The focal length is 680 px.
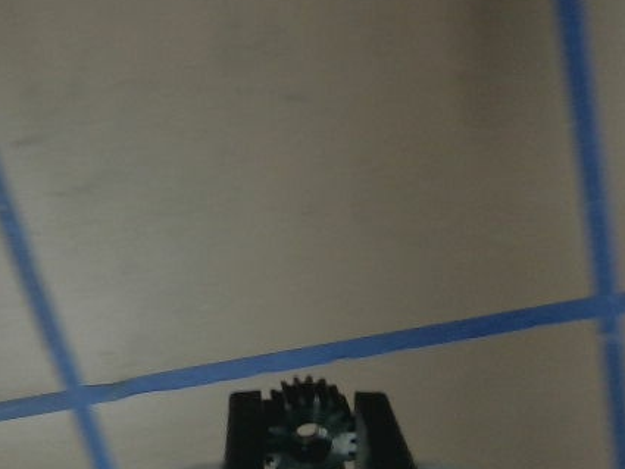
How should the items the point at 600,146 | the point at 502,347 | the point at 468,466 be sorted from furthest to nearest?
the point at 468,466 → the point at 502,347 → the point at 600,146

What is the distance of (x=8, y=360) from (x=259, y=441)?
0.213 m

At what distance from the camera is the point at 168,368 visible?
1.018ft

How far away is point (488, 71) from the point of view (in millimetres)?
268

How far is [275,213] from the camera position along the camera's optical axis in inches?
11.24

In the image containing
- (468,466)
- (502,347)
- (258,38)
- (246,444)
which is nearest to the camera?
(246,444)

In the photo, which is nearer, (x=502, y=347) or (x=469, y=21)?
(x=469, y=21)

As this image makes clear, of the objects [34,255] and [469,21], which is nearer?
[469,21]

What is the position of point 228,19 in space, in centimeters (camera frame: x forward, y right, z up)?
(25.6, -3.2, 8.2)

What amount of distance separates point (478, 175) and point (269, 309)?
0.105 meters

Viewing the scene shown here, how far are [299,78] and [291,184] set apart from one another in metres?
0.044

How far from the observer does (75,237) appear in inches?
11.26

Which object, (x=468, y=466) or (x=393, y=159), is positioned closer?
(x=393, y=159)

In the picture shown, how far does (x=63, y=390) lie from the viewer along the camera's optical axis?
1.026 ft

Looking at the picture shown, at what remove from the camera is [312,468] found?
15.5 cm

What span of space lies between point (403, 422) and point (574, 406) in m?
0.076

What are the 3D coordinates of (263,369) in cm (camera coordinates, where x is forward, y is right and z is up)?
(31.2, -2.2, -6.1)

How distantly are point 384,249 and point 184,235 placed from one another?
8.5cm

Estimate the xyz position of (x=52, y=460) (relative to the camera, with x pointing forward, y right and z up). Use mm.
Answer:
(326, -125, -109)

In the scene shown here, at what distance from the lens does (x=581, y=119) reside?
276 millimetres

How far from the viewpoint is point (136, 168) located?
10.87 inches

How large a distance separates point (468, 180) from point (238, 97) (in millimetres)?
99

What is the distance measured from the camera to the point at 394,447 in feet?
0.441
